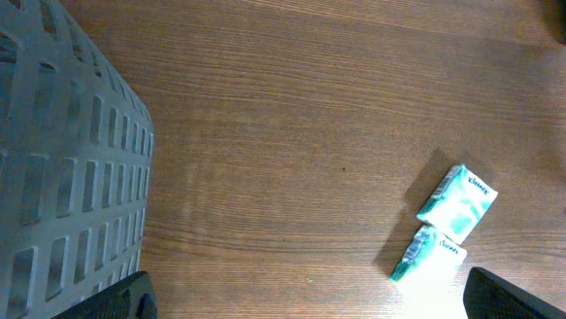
With respect to the fingers, the grey basket near 58,185 is located on the left.
In the gripper's forward direction, the gap from the tips to the grey basket near 58,185 measures 51 mm.
